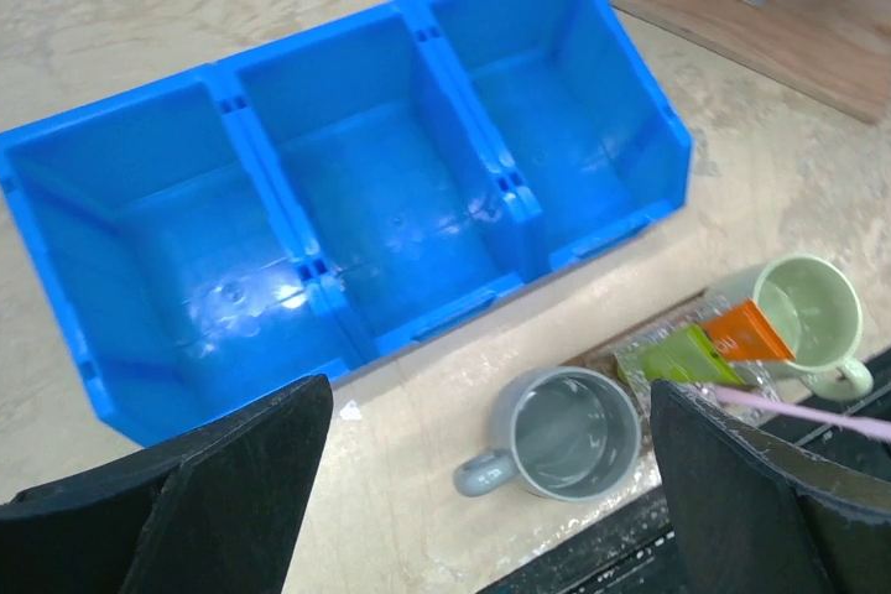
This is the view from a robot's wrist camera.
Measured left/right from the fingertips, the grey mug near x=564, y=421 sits 1.9 inches right.
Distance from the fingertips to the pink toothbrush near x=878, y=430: 11.9 inches.
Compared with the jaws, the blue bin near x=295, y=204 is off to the left.
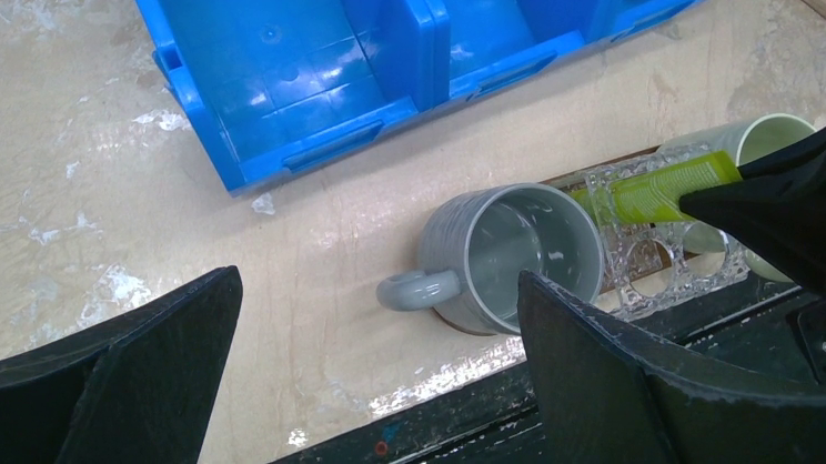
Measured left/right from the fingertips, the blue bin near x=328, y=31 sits 2.1 inches left.
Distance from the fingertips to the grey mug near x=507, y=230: 9.0 inches.
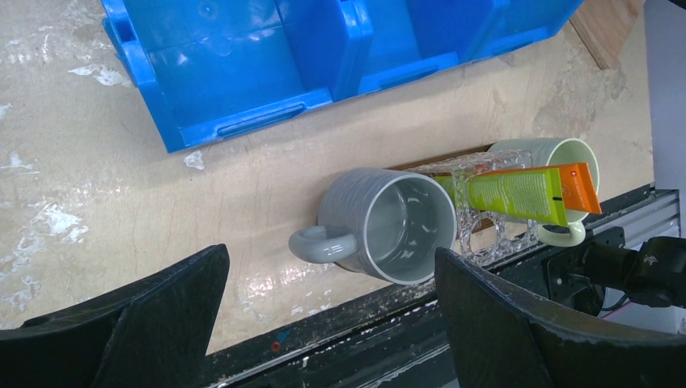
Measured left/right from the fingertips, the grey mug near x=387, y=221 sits 1.9 inches right.
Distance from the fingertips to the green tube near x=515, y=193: 7.8 inches.
